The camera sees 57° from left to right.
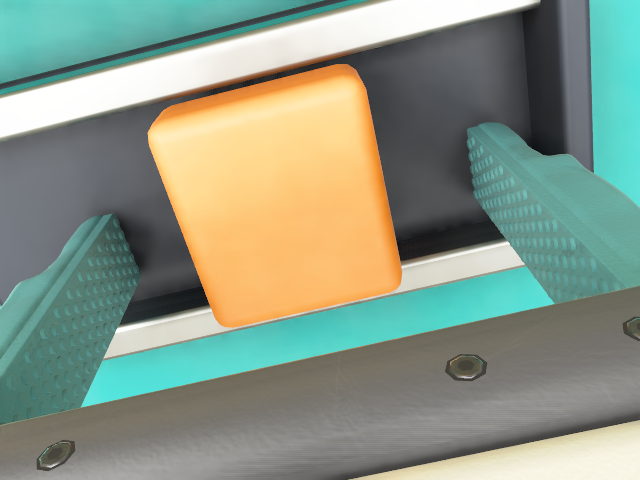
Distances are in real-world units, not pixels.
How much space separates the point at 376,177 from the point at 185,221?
1.96 inches

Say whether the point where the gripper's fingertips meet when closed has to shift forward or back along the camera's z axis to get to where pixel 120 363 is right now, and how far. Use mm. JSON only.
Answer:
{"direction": "forward", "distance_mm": 37}

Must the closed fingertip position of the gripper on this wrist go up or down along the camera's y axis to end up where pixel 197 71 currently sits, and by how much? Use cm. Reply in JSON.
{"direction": "up", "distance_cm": 3.3}

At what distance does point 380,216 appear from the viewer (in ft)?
0.50

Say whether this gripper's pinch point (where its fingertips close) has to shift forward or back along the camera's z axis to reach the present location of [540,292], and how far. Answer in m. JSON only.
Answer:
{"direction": "forward", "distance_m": 0.031}

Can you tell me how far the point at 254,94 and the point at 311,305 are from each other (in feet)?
0.19

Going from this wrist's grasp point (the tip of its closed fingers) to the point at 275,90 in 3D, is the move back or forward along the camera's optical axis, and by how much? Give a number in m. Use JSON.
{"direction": "back", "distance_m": 0.045}

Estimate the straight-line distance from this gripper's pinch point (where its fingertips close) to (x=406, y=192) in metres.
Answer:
0.04

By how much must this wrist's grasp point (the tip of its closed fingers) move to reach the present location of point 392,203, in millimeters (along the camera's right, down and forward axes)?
(31, -1, 4)

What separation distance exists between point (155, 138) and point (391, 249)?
66mm

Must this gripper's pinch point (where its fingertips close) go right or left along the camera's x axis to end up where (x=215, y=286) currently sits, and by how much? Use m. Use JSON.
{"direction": "left", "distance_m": 0.021}

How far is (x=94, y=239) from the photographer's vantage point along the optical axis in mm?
166

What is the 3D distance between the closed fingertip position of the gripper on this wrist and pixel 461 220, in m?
0.06

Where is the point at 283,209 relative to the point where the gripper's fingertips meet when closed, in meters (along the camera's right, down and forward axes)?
(-0.002, 0.003, -0.036)

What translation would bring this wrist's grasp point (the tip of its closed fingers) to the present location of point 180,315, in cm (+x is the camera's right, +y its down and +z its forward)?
(-3.7, 3.5, 0.0)

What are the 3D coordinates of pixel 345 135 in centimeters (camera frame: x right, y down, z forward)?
(0.6, -2.5, 14.1)

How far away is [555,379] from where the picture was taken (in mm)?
63

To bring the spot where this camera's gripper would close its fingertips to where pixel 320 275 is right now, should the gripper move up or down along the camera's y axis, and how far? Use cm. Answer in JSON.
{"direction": "down", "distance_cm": 2.0}

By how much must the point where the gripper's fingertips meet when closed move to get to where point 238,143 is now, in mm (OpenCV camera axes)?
(-12, -12, -44)

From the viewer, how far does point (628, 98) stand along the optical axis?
18.5 centimetres
